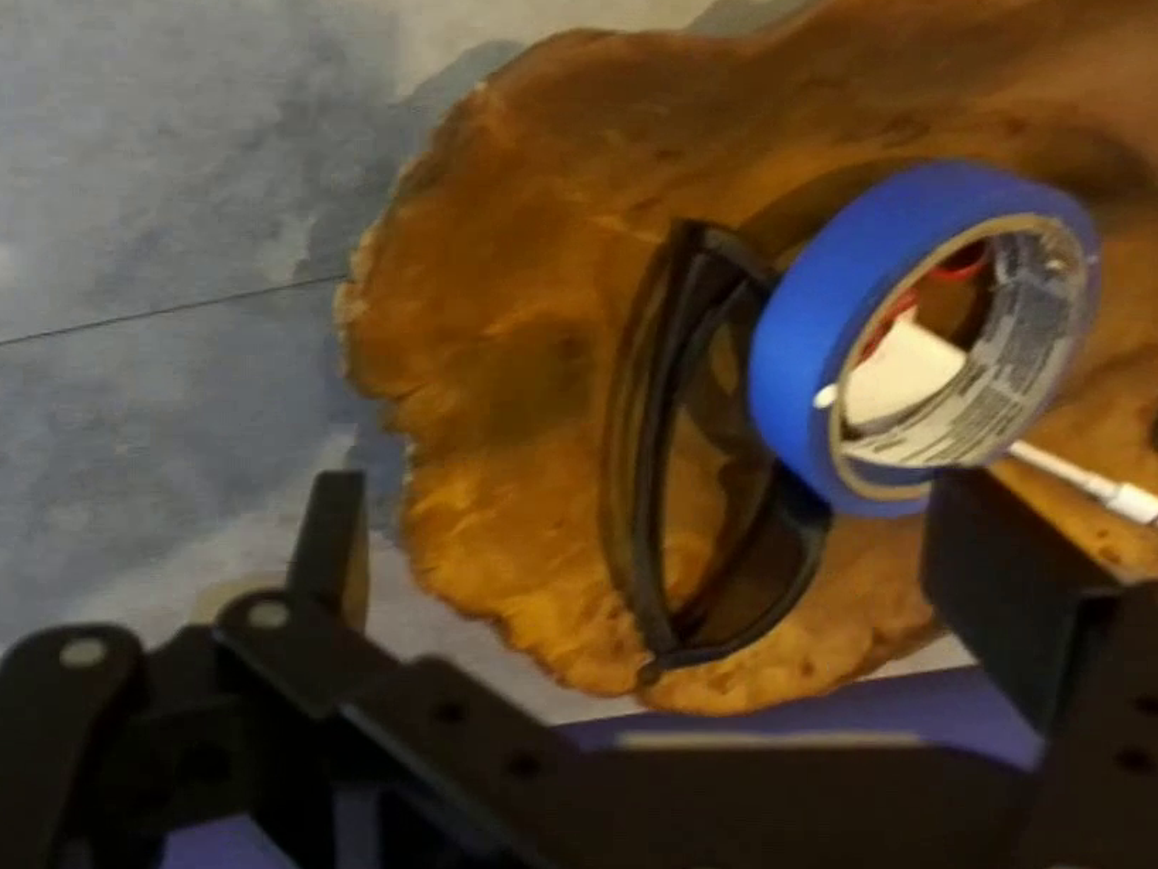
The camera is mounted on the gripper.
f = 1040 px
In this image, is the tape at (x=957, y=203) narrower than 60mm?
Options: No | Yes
No

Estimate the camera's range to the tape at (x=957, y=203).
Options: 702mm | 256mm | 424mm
256mm

